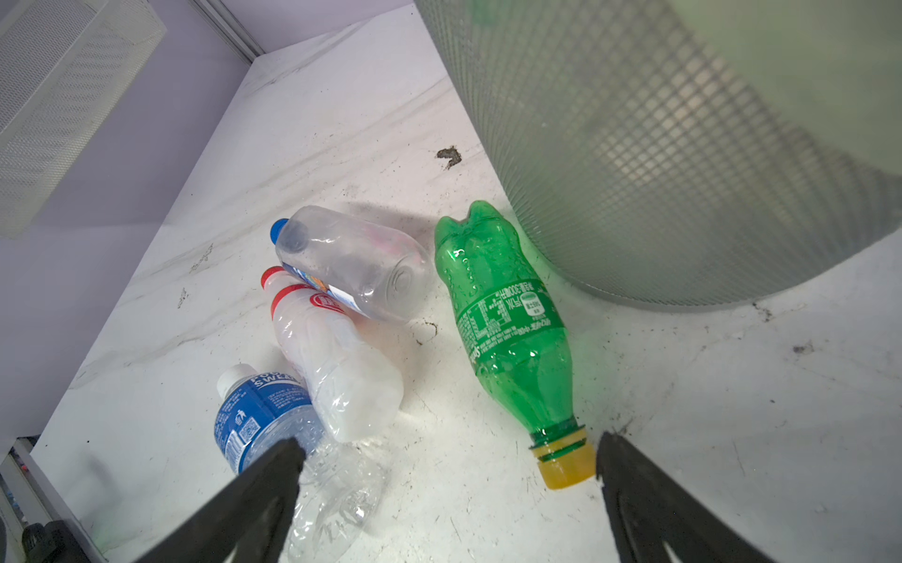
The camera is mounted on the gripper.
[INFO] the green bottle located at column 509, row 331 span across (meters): 0.055
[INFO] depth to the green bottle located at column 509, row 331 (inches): 6.7
